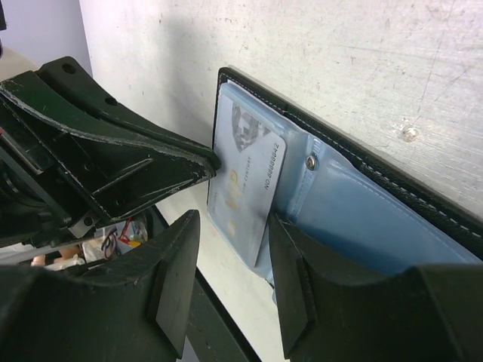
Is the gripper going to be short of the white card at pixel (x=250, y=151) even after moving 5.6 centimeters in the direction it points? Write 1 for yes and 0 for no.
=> 0
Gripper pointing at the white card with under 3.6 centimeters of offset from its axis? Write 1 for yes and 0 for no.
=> 1
